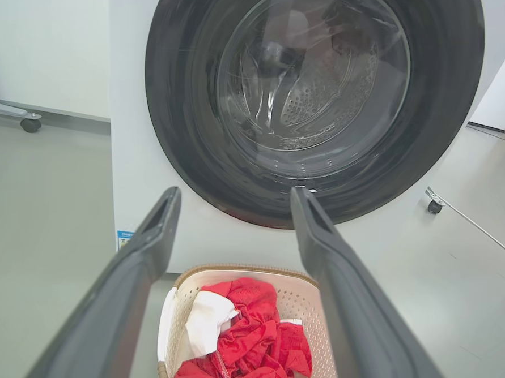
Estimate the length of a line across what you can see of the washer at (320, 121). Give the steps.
True size ≈ 58.2 cm
Opposite edges: (111, 121), (466, 121)
Size in pixels = 466 − 111 = 355 px
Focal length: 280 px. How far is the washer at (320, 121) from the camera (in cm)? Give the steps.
Depth = focal length × true size ÷ size in pixels = 280 × 58.2 ÷ 355 = 45.9 cm
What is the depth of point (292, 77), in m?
0.458
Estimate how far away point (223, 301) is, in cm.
47.9
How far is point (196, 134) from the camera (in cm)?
44.9
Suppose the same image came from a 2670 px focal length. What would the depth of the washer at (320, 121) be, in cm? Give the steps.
Depth = focal length × true size ÷ size in pixels = 2670 × 58.2 ÷ 355 = 437.7 cm
